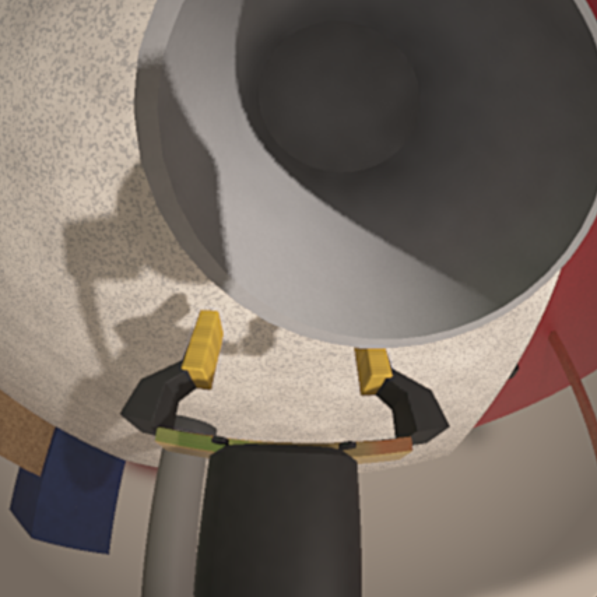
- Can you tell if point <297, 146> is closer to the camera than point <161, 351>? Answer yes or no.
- Yes
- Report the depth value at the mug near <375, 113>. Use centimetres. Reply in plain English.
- About 8.9 cm.
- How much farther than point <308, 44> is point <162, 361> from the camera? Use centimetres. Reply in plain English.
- It's 16.3 cm deeper.
